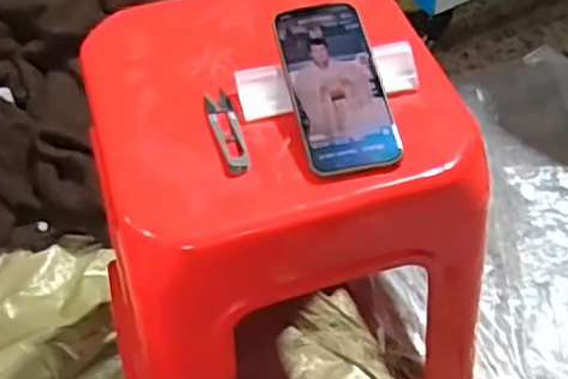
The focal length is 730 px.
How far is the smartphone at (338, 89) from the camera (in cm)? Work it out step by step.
Edges: (314, 6), (360, 171)
Physical size across the line of sight: about 14.0 cm
Apparent size = sqrt((360 - 314)^2 + (171 - 6)^2) = 171 px
Depth = focal length * physical size / apparent size = 730 * 14.0 / 171 = 59.8 cm
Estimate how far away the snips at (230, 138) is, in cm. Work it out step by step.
Edges: (218, 93), (242, 174)
Physical size across the line of sight: about 6.9 cm
Apparent size = sqrt((242 - 218)^2 + (174 - 93)^2) = 84 px
Depth = focal length * physical size / apparent size = 730 * 6.9 / 84 = 60.0 cm
